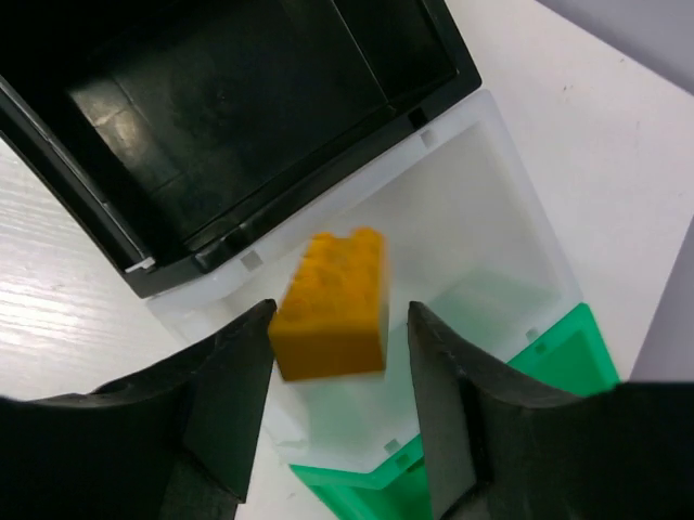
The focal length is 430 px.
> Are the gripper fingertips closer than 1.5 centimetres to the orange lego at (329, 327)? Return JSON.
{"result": false}
